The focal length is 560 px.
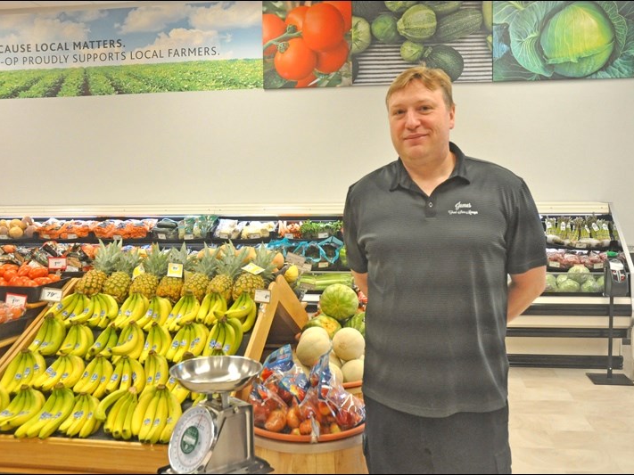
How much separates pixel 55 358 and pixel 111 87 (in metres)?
5.10

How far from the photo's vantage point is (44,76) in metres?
6.91

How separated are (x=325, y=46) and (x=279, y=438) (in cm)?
550

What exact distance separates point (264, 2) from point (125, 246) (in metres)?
3.30

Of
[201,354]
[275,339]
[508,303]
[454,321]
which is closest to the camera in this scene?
[454,321]

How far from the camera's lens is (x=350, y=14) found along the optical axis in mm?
6504

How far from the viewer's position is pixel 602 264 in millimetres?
5667

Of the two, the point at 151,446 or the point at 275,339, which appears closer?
the point at 151,446

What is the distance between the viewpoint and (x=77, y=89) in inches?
270

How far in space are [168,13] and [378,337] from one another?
6.15 metres

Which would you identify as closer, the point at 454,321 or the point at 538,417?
the point at 454,321

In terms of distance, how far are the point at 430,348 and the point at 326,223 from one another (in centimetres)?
430

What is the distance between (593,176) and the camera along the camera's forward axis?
6.36m

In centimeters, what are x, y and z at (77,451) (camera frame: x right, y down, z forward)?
(-90, 80, 207)

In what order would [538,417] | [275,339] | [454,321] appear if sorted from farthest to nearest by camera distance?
[538,417]
[275,339]
[454,321]

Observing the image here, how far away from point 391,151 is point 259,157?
5.19 ft

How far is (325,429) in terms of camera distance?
203 cm

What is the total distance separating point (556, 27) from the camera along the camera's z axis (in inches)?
248

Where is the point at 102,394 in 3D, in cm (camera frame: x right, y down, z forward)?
(-90, 66, 233)

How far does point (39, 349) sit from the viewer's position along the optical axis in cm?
252

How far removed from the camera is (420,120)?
1759 mm

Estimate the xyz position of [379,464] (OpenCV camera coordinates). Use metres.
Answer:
(0.21, 0.75, 1.83)

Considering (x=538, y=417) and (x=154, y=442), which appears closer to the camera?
(x=154, y=442)
